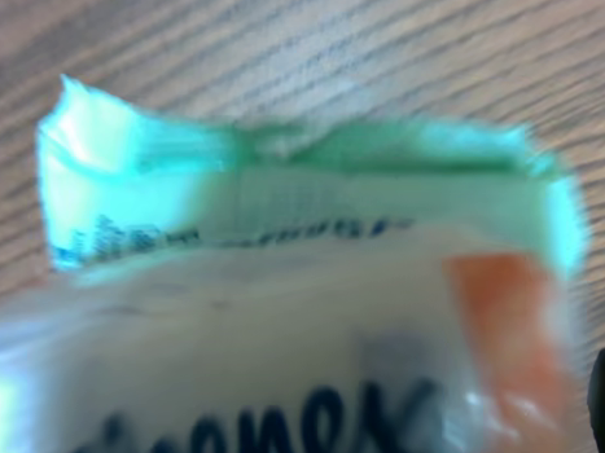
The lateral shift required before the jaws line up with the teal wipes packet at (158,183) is 7.5 cm left.
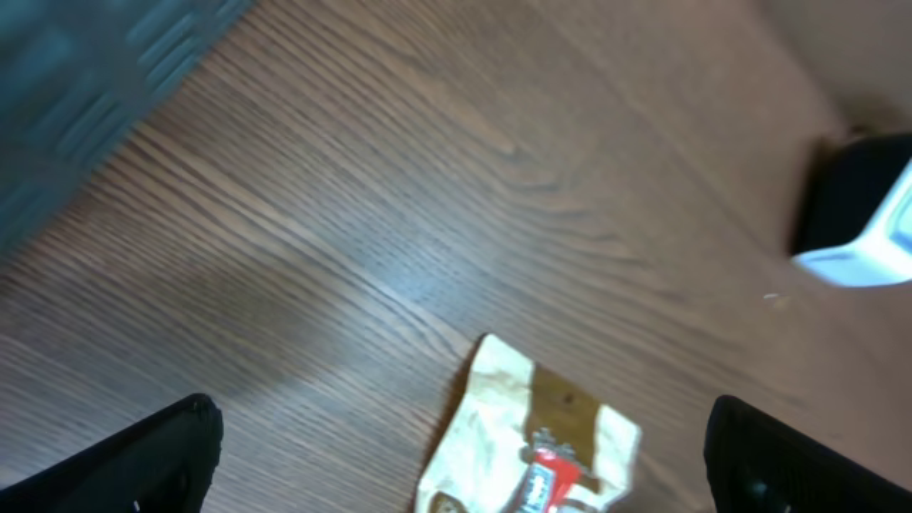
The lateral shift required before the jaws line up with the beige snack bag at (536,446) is 4.8 cm right.
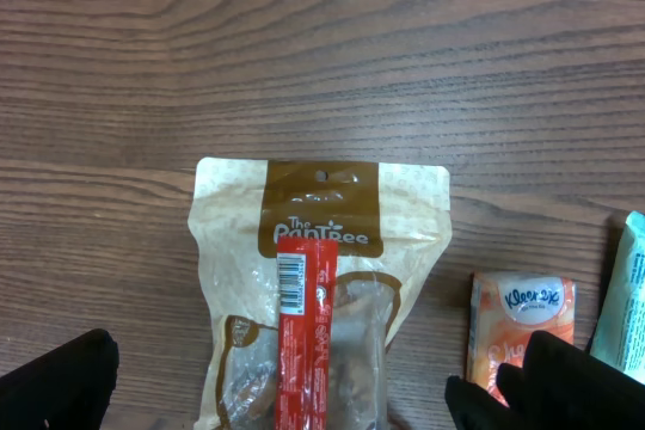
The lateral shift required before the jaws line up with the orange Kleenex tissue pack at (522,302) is 11.7 cm right.
